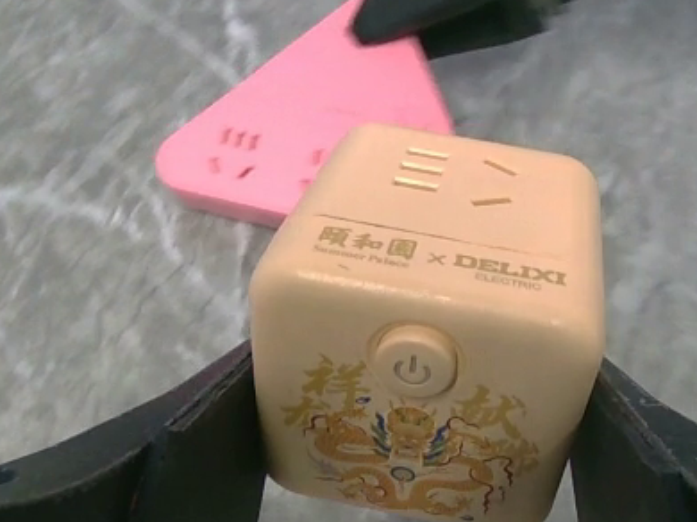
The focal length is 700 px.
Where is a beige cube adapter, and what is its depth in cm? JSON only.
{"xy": [426, 292], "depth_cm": 10.4}
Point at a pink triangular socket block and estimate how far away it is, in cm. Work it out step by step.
Pixel: (243, 161)
Endpoints: (202, 209), (420, 51)
Size in the image = √((420 − 202)² + (209 − 51)²) = 269 px
Actual size ≈ 12.5 cm
Depth = focal length × actual size ÷ size in the image = 700 × 12.5 ÷ 269 = 32.5 cm
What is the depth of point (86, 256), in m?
0.31
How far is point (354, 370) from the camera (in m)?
0.11
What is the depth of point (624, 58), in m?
0.43
